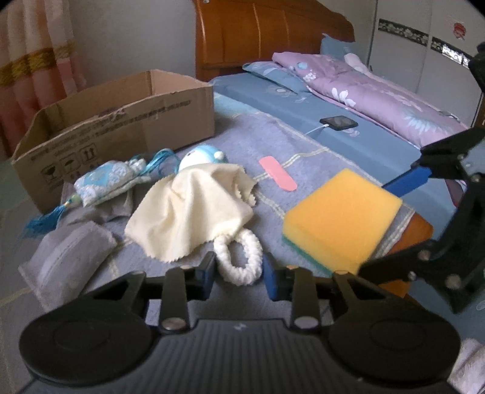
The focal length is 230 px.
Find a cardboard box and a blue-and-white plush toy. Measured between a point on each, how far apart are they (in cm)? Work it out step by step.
Cardboard box: pixel (121, 127), depth ≈ 20.6 cm
Blue-and-white plush toy: pixel (203, 155), depth ≈ 19.9 cm
Gap in the image plane ≈ 9.9 cm
Depth gap = 20.6 - 19.9 = 0.7 cm
Straight-line distance = sqrt(gap in the image plane^2 + depth gap^2) = sqrt(9.9^2 + 0.7^2) = 9.9 cm
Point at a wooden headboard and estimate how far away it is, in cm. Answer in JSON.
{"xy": [258, 33], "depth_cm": 102.9}
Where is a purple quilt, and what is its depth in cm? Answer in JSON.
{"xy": [379, 97], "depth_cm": 68.1}
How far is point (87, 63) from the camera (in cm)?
71.4
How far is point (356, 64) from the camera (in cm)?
126.0
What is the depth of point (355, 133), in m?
0.640
